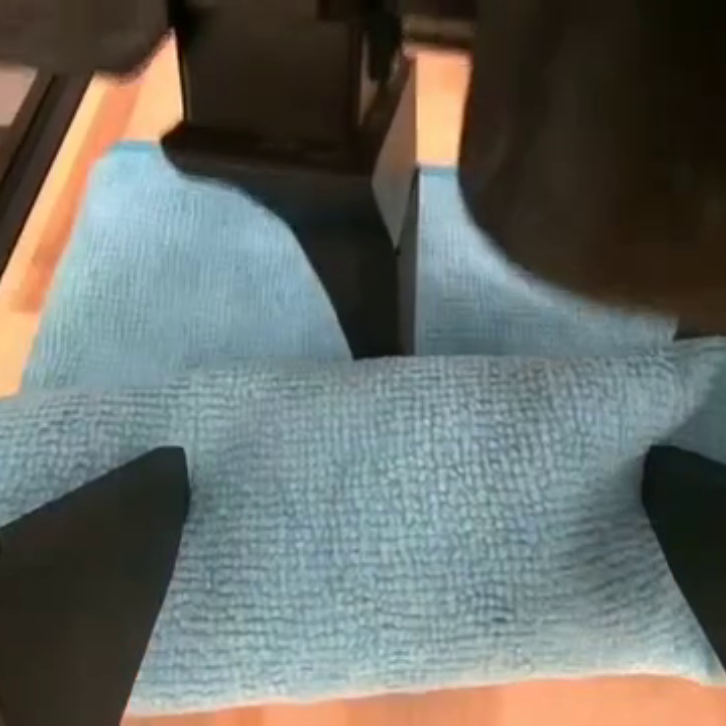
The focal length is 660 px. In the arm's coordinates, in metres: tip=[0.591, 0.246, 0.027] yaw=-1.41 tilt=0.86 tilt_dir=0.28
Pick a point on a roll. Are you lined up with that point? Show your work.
Roll: pixel (418, 485)
Spot straight below the gripper: (441, 482)
Offset right in the image ≈ -0.004 m
Offset up in the image ≈ 0.000 m
Image right, in the arm's axes = (cos(yaw), sin(yaw)) = (cos(-1.41), sin(-1.41)) = (0.160, -0.987)
Image up, in the arm's axes = (-sin(yaw), cos(yaw)) = (0.987, 0.160)
Move = offset right × image right + offset up × image up = -0.004 × (0.160, -0.987) + 0.000 × (0.987, 0.160) = (-0.001, 0.004) m
New position = tip + move = (0.591, 0.246) + (-0.001, 0.004) = (0.590, 0.250) m
Length of the move = √((-0.001)² + 0.004²) = 0.004 m
Lined up (within 0.02 m)? 0.004 < 0.02, so yes
